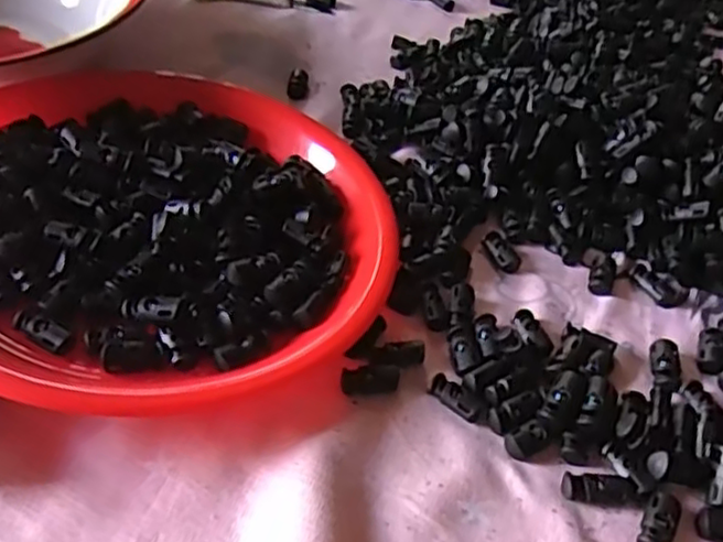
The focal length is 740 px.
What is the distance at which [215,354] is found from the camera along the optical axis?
0.341 metres

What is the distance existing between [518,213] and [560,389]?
13.8 centimetres

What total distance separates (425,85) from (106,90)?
0.707 feet

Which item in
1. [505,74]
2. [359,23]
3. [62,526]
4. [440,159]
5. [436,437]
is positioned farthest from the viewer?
[359,23]

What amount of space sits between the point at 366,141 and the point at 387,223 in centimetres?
9.3

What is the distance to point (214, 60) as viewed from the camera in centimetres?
53.5

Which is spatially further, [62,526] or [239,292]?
[239,292]

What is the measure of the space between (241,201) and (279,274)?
52 millimetres

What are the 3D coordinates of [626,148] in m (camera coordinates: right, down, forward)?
(0.162, -0.075, 0.450)

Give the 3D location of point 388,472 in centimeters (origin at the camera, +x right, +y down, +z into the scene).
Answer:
(1.2, 8.9, 32.5)

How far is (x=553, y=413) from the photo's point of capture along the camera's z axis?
34.1cm

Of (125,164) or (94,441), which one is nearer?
(94,441)

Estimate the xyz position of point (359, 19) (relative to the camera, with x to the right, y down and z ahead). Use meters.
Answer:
(-0.001, -0.214, 0.625)

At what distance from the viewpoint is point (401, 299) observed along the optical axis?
39.5 centimetres

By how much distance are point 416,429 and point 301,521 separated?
0.245ft

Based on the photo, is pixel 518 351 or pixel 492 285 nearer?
pixel 518 351

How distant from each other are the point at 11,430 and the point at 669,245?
0.359 meters

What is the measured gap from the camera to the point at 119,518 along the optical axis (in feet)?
0.969

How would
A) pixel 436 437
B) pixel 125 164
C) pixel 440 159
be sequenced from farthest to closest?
pixel 440 159 → pixel 125 164 → pixel 436 437

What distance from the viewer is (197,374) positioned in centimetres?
33.7

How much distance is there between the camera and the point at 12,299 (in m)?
0.340

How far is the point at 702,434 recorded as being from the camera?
341mm

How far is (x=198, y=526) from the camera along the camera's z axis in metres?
0.298
